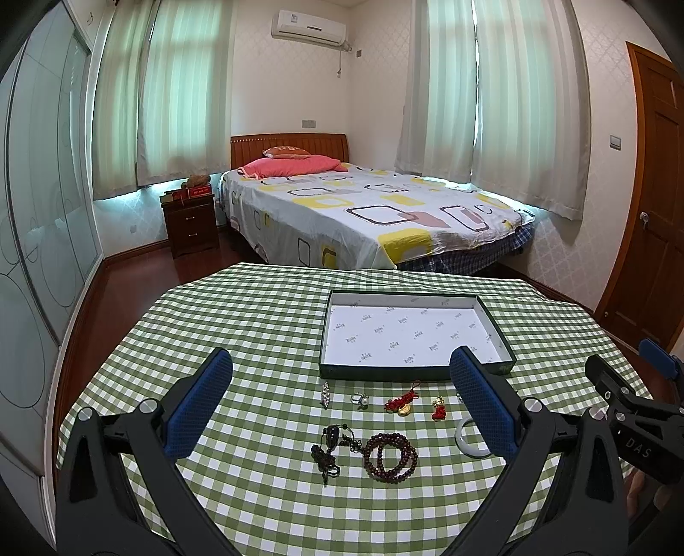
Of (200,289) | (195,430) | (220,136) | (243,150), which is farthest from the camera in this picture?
(243,150)

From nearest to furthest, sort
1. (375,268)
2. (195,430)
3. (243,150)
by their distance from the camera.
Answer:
(195,430) → (375,268) → (243,150)

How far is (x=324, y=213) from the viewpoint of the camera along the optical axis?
0.93m

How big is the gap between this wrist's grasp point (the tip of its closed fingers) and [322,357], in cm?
28.3

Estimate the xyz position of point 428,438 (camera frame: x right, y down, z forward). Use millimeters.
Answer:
(113, 214, 286)

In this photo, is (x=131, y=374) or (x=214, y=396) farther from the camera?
(x=131, y=374)

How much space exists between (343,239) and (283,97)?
92.12 inches

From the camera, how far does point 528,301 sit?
56.0cm

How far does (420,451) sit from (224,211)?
7.755 ft

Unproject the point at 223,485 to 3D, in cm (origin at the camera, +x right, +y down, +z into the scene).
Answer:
(-14.0, 24.6, 21.1)

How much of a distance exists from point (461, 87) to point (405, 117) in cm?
63.4

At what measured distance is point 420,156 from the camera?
2.03 m

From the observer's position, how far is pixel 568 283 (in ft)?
4.36

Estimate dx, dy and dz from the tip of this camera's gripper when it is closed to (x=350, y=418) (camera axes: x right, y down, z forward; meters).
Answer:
(0.011, 0.158, 0.188)

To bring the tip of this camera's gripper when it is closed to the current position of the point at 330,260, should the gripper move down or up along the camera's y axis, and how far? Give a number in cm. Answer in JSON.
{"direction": "up", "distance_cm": 9.0}

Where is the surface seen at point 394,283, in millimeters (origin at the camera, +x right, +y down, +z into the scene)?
(134, 20, 671)

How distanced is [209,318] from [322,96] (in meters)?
2.90

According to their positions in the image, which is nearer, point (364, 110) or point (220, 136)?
point (220, 136)

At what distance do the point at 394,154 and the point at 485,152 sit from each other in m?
1.02

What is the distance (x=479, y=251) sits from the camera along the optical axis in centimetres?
108.1

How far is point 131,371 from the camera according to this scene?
0.34m

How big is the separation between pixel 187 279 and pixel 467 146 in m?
2.27

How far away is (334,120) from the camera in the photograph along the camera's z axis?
2.70 metres

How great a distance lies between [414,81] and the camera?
175.4 centimetres

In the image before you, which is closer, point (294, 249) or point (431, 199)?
point (294, 249)

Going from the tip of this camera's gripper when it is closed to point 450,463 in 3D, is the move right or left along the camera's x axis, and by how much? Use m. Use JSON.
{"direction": "right", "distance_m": 0.137}

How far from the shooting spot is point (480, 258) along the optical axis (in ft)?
3.71
